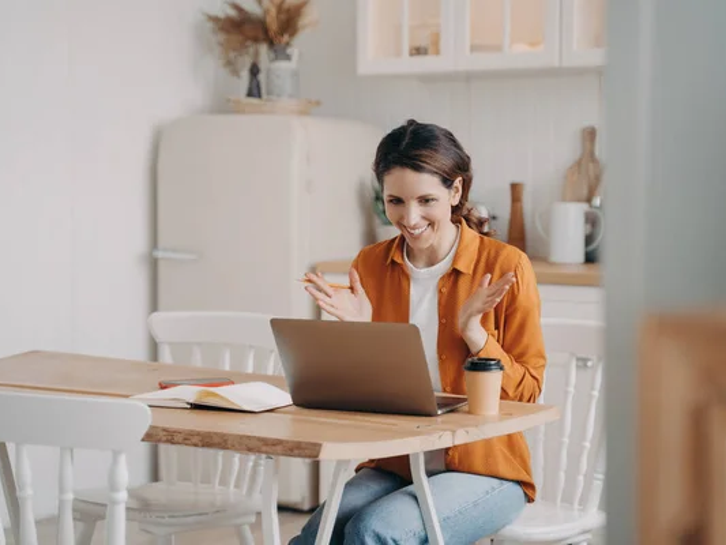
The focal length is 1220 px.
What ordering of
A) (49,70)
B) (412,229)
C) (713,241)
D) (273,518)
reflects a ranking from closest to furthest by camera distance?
(713,241) < (273,518) < (412,229) < (49,70)

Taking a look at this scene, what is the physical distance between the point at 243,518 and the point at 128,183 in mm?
2018

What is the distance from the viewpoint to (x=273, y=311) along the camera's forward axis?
411 centimetres

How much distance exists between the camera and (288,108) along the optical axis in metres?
4.34

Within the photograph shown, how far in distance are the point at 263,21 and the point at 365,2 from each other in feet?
1.41

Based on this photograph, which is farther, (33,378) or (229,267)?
(229,267)

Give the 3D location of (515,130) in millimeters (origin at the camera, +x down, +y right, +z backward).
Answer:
(-507, 543, -4352)

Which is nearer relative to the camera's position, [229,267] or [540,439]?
[540,439]

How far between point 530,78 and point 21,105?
1.73 m

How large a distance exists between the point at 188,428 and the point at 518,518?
0.79m

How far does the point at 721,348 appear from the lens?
520mm

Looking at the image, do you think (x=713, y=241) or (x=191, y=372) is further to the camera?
(x=191, y=372)

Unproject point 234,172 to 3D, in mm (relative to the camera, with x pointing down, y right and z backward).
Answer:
(-344, -440, -4196)

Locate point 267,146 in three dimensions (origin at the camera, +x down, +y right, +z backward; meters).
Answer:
(-0.43, -0.32, -4.13)

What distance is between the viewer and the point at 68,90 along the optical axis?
4063 millimetres

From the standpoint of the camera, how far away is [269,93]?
4.43 m

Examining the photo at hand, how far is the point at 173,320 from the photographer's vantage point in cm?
300

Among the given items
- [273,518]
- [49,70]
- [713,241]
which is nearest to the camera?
[713,241]

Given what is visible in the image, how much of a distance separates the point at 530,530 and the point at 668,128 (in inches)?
76.0

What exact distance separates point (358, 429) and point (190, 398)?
392 mm

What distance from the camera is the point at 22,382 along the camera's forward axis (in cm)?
244

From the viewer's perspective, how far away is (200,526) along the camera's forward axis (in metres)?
2.51

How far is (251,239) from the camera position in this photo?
164 inches
